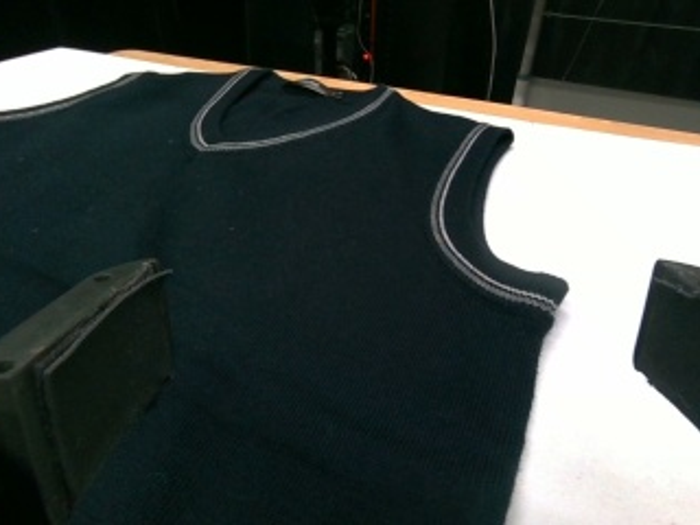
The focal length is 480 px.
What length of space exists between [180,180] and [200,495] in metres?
0.212

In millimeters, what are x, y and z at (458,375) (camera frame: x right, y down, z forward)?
(41, 42, 177)

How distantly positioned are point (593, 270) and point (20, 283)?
0.901 feet

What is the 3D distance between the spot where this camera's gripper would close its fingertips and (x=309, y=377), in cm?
8.0

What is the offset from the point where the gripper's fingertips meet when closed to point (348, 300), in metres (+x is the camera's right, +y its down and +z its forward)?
(-0.012, 0.010, 0.098)

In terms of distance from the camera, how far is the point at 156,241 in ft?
0.820

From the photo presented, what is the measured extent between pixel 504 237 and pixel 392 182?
79 mm

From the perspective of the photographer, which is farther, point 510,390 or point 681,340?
point 510,390

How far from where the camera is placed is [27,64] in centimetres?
52.9

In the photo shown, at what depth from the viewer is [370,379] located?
177mm

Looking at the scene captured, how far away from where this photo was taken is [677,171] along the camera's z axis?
1.059 ft

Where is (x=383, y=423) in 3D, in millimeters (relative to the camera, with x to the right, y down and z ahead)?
(12, 55, 162)

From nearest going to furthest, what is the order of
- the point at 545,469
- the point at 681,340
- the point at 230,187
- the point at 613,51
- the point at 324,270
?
the point at 681,340 → the point at 545,469 → the point at 324,270 → the point at 230,187 → the point at 613,51

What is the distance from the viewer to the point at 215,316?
0.204 meters

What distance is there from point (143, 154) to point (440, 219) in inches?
8.55

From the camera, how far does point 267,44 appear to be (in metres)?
1.728

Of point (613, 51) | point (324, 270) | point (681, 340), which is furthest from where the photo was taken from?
point (613, 51)

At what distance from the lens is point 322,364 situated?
0.599ft

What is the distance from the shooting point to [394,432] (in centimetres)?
16.0

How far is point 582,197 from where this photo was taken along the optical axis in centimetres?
29.2

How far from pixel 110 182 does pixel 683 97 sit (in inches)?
66.86

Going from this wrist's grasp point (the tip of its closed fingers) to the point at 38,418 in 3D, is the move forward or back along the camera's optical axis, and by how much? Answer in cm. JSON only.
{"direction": "back", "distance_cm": 5.4}

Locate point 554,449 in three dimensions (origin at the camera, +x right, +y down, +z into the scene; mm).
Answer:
(68, 62, 156)

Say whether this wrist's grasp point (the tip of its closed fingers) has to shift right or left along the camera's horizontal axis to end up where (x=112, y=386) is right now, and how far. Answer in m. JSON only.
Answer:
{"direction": "left", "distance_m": 0.048}

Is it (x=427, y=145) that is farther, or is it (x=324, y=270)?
(x=427, y=145)

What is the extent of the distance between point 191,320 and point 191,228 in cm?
7.5

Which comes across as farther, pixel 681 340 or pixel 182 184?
pixel 182 184
